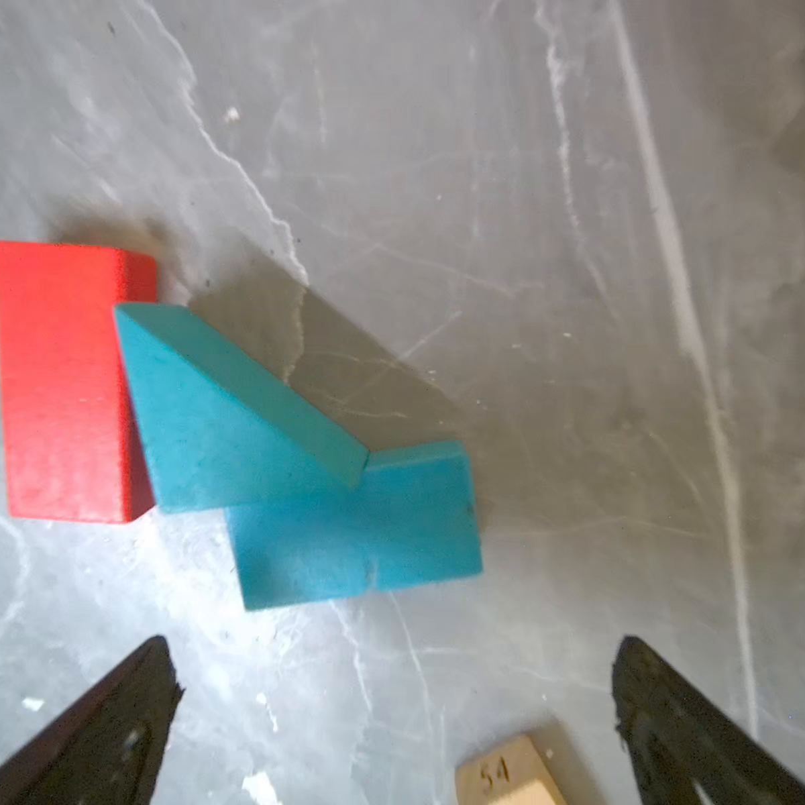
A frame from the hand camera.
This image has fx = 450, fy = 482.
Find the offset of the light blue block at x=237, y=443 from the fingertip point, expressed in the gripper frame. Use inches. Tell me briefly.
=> Go 1.1 inches left, 1.5 inches up and 0.7 inches forward.
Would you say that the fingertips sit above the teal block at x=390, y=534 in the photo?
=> No.
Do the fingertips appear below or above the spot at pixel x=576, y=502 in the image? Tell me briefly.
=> The fingertips appear below the spot at pixel x=576, y=502 in the image.
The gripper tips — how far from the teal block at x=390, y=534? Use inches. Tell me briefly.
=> It measures 1.0 inches.
